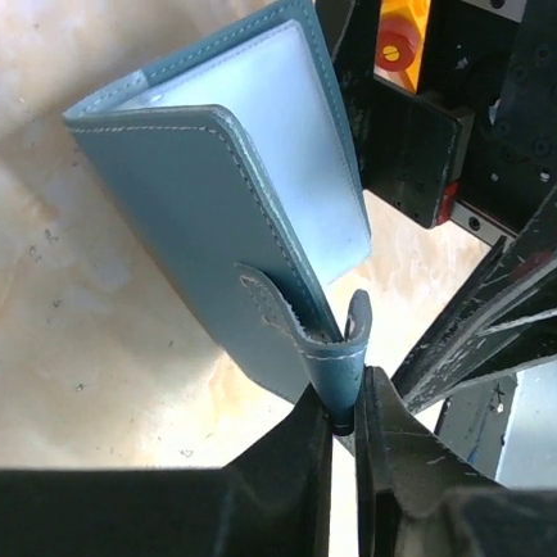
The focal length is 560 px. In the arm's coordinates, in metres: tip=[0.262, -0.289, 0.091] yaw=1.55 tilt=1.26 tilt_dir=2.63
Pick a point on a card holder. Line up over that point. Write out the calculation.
Card holder: pixel (212, 135)
Going straight down, the gripper lands at: (165, 378)
Gap right in the picture ≈ -0.049 m (measured in the arm's xy plane; from this camera angle, the point appears right of the landing spot)
Gap up in the picture ≈ 0.051 m
Picture right, in the arm's axes = (cos(yaw), sin(yaw)) = (cos(1.55), sin(1.55)) = (0.021, 1.000)
Picture up, in the arm's axes = (-sin(yaw), cos(yaw)) = (-1.000, 0.021)
Move = gap right * picture right + gap up * picture up = -0.049 * (0.021, 1.000) + 0.051 * (-1.000, 0.021) = (-0.052, -0.048) m
Target = tip + move = (0.262, -0.289) + (-0.052, -0.048) = (0.210, -0.337) m
Distance to move = sqrt((-0.052)^2 + (-0.048)^2) = 0.071 m
Lined up already (within 0.02 m)? 0.071 >= 0.02, so no
